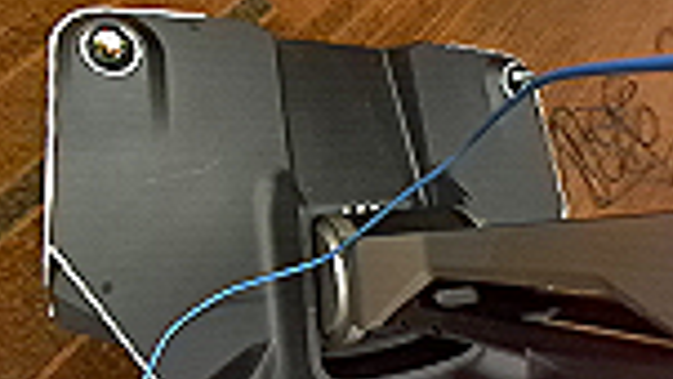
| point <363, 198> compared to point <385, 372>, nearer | point <385, 372> |
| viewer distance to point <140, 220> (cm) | 37.9 |
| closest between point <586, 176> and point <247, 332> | point <247, 332> |
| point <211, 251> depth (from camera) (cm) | 39.2 |
